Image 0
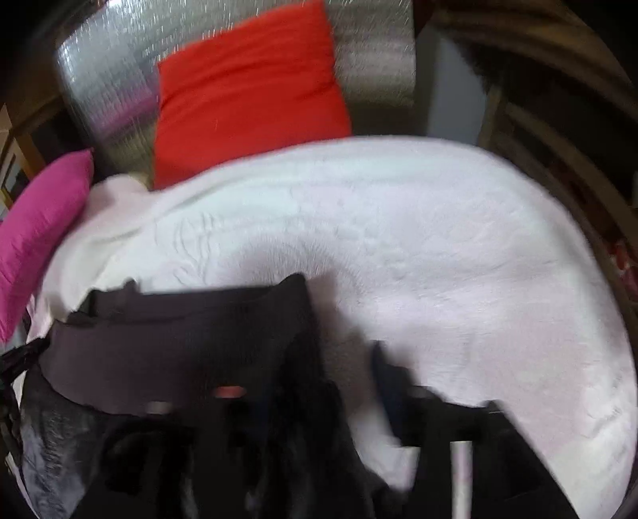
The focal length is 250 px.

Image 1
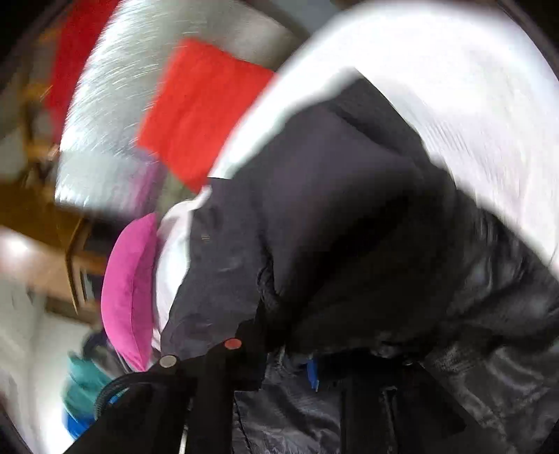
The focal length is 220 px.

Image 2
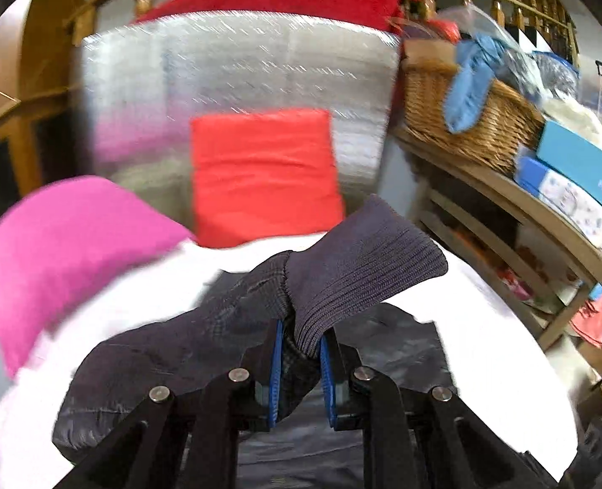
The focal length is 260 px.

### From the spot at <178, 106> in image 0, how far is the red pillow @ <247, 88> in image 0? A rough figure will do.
approximately 6 inches

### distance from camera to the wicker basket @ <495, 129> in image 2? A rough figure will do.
approximately 15 inches

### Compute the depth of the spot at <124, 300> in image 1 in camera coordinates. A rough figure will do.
approximately 15 inches

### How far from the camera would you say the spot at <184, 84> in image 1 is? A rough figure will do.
approximately 16 inches

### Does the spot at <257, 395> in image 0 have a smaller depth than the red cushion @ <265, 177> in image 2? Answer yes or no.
yes

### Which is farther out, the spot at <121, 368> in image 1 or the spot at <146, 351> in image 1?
the spot at <121, 368> in image 1

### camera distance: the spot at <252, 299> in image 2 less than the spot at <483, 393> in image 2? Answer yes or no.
yes

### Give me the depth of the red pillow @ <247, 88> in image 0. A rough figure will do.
approximately 12 inches

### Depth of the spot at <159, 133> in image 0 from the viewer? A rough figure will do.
approximately 13 inches

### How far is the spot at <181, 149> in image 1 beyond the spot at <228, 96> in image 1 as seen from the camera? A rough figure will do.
approximately 3 inches

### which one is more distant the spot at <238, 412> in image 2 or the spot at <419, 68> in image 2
the spot at <419, 68> in image 2

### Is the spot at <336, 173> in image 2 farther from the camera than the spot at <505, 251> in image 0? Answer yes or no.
yes

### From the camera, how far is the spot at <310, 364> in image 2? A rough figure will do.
approximately 4 inches

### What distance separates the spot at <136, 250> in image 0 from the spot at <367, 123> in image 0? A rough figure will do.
approximately 21 inches

